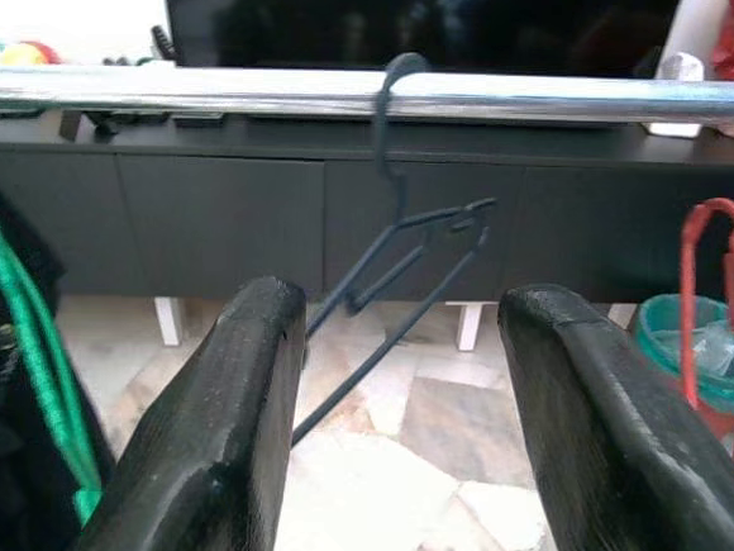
Please tell me the depth of point (616, 392) as seen from the camera. No need to be exact. Say it as you would aloud.
Six centimetres.
Camera-to-point (23, 157) range? No need to be exact. Say it as you would aloud.
Eighty-seven centimetres.
What's the distance to point (609, 172) from the camera position? No need to be exact. Say it as you would aloud.
Ninety-one centimetres.
how far away is point (665, 169) from the camera in this shot
No need to be exact. Say it as you would aloud.
Ninety-one centimetres.
Depth estimate for point (56, 36), please. No need to be exact. Say it as you would aloud.
One hundred ten centimetres.
Tell me if point (328, 25) is nearer to the camera than 200 centimetres.
Yes.
the depth at point (22, 28)? No need to be exact. Say it as you would aloud.
One hundred nine centimetres.
